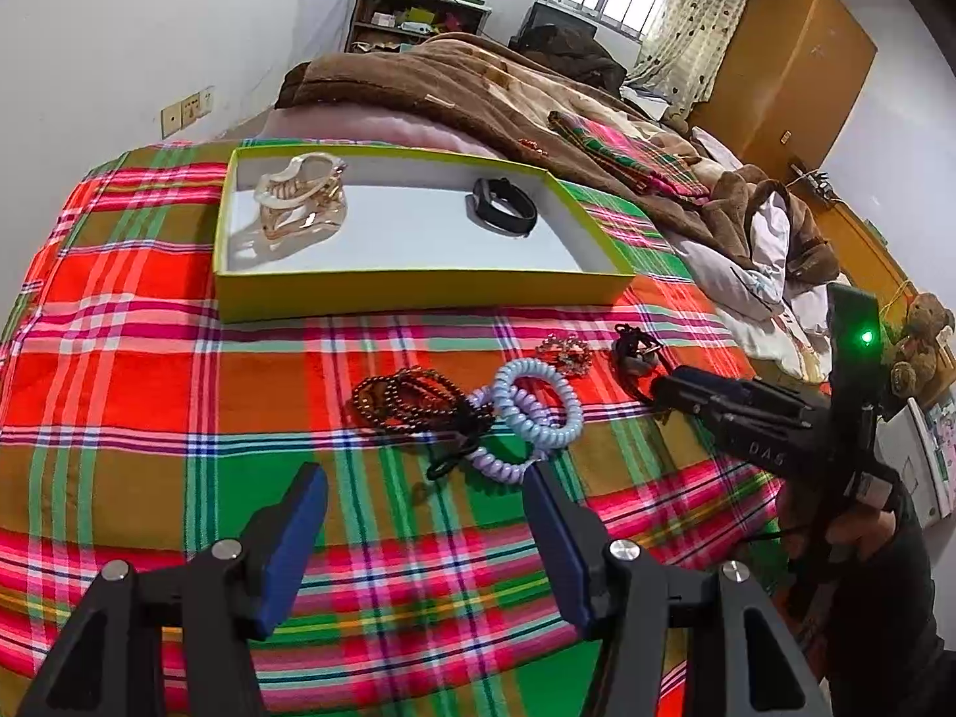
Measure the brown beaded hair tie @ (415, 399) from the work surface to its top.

1.9cm

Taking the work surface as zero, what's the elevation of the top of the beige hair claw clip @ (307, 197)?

3.9cm

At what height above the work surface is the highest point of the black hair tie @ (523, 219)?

1.9cm

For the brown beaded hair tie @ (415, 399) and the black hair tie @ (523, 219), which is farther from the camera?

the black hair tie

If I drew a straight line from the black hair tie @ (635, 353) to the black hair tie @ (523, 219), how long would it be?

13.5cm

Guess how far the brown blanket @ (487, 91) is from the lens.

60.9cm

